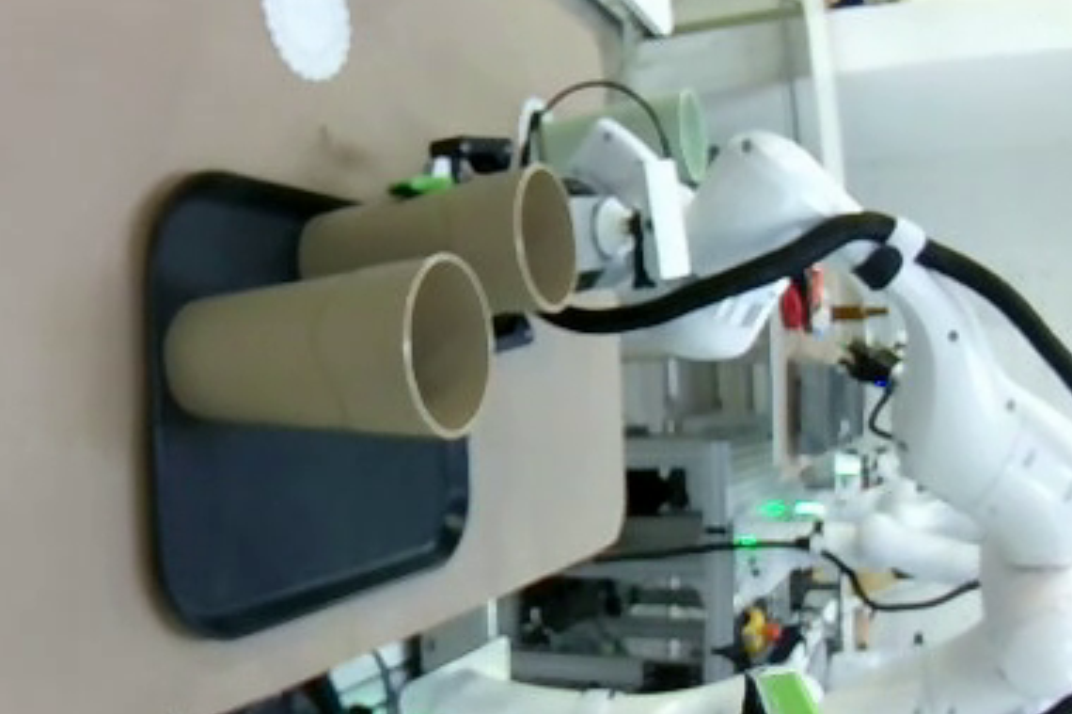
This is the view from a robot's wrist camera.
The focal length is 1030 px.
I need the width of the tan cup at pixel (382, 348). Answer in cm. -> 7.1 cm
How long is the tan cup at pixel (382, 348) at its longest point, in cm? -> 17.1 cm
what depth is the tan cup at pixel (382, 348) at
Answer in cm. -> 45.3 cm
